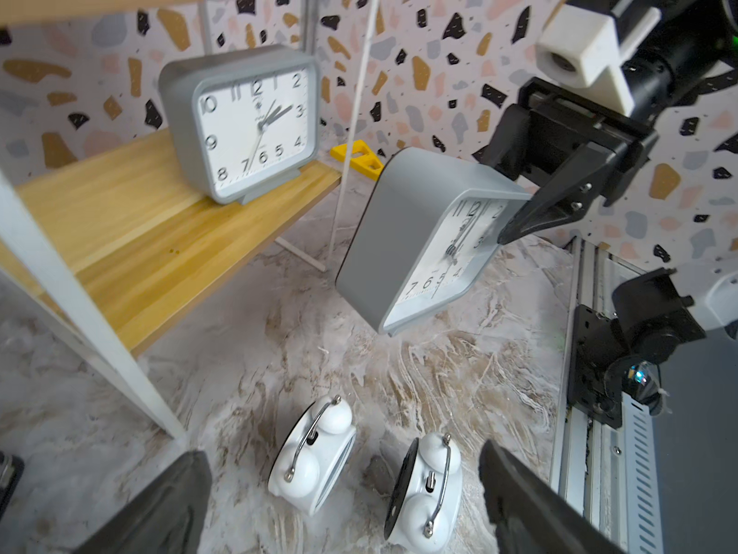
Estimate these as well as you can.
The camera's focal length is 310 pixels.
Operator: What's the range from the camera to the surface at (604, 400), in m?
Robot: 0.448 m
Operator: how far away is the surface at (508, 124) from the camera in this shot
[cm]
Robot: 26.2 cm
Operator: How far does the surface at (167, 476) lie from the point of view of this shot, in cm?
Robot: 7.4 cm
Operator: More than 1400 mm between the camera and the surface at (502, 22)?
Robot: no
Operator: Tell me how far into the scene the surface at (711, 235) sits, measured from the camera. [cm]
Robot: 62.1 cm
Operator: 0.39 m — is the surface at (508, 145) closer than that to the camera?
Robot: yes
